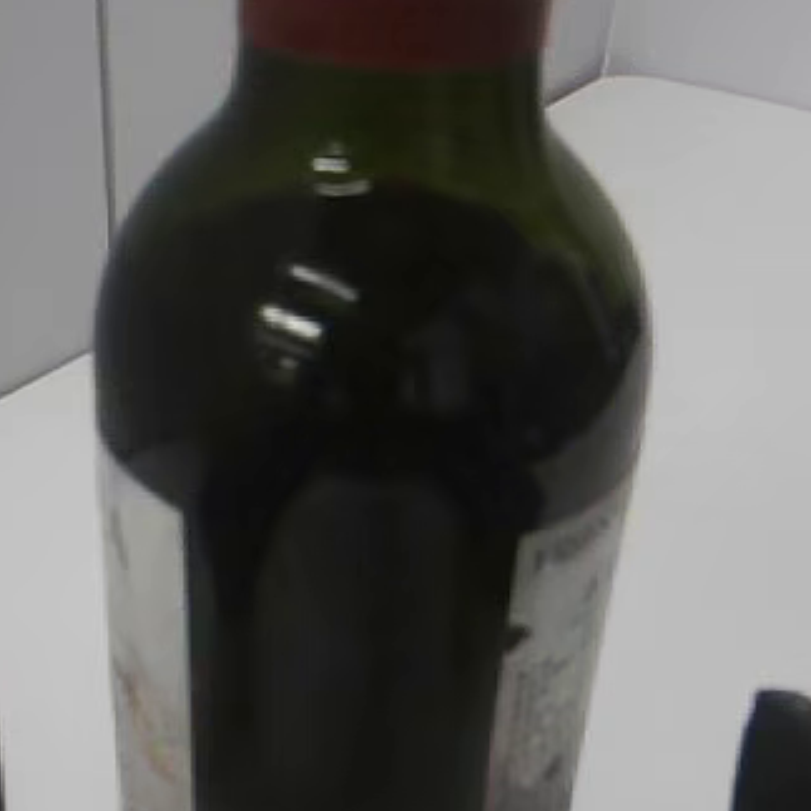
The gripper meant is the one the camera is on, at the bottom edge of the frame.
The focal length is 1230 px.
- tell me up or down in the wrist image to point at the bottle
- Up.
